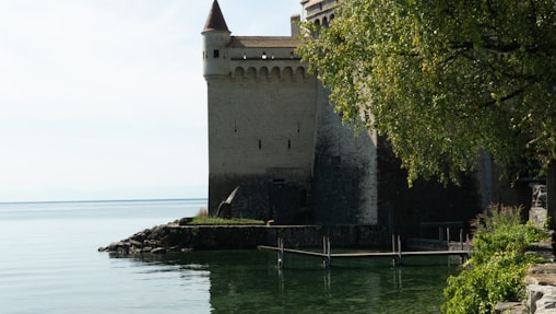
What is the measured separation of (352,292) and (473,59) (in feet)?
34.2

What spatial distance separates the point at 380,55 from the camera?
583 inches

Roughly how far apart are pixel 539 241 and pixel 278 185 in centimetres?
3220

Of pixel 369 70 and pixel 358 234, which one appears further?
pixel 358 234

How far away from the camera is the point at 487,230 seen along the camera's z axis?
19.1 meters

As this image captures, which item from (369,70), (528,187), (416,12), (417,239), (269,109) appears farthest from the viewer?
(269,109)

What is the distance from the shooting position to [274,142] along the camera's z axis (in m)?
46.7

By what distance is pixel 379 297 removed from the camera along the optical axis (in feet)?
71.9

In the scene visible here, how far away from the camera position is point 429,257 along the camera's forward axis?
34.0m

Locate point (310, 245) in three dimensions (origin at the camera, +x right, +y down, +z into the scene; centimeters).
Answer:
(172, 470, 4032)

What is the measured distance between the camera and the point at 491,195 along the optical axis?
130 ft

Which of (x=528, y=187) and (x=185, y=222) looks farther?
(x=185, y=222)

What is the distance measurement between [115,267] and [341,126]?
49.2 feet

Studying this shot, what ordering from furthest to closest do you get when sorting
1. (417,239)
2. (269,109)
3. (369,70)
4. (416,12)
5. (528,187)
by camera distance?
1. (269,109)
2. (417,239)
3. (528,187)
4. (369,70)
5. (416,12)

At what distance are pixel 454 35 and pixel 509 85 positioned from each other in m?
2.31

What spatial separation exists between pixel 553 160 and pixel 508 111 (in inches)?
111

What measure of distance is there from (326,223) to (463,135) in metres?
29.3

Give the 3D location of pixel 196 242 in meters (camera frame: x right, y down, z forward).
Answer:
(-4.54, 4.72, 41.75)

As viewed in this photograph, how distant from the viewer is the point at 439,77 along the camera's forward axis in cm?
1443

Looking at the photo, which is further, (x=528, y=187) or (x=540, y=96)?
(x=528, y=187)

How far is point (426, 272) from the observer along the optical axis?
92.1 feet

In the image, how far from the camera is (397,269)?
96.9 ft

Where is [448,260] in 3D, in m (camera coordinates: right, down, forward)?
(6.89, 4.20, 31.04)
